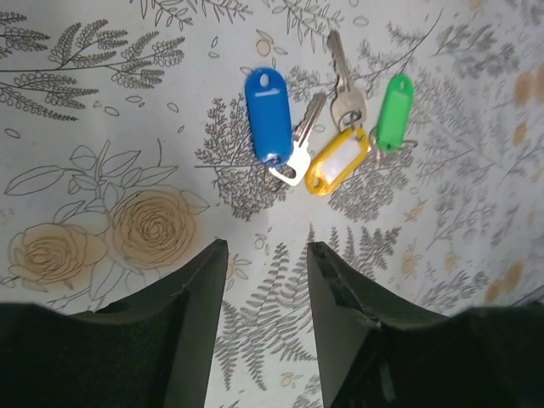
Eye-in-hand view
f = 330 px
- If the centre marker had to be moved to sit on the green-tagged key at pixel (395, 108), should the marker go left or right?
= right
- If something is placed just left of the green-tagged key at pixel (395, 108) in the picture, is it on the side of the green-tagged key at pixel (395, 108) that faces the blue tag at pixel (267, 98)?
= yes
